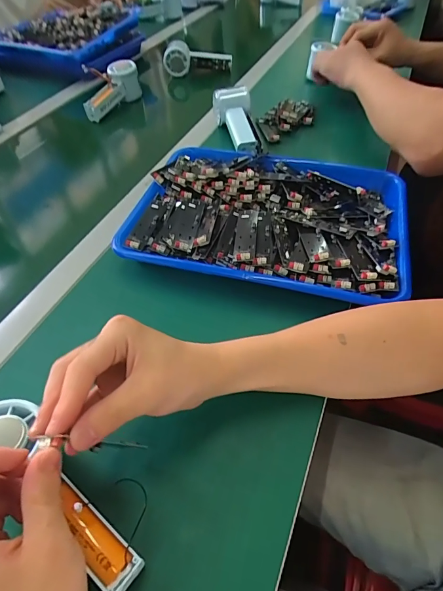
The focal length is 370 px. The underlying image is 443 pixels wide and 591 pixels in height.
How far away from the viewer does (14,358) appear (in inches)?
14.34

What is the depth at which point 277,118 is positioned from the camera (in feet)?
2.137

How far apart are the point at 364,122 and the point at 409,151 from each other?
0.169m

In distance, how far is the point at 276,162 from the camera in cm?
53.3

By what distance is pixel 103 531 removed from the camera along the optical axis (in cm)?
24.5

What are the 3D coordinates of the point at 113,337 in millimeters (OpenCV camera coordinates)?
(-73, 29, 251)

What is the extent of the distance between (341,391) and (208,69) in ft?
2.612

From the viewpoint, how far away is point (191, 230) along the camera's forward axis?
0.447 metres

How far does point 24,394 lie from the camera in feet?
1.170

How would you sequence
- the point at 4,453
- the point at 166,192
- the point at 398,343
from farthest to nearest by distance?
1. the point at 166,192
2. the point at 398,343
3. the point at 4,453

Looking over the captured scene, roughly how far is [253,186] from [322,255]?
143 millimetres

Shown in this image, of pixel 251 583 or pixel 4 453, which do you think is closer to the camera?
pixel 4 453

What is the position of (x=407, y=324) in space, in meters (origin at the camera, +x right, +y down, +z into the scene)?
(0.162, 0.025, 0.323)

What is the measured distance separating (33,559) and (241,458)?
0.157 meters

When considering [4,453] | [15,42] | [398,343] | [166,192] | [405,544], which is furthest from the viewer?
[15,42]

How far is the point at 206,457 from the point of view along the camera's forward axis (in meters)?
0.300

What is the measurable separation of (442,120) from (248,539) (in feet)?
1.543

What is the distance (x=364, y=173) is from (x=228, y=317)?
0.930 feet

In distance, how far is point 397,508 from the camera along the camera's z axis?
0.407 meters

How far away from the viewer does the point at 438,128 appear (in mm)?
434

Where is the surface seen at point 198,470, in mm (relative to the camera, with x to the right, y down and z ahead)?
(-18, 139, 296)

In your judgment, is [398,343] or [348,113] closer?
[398,343]
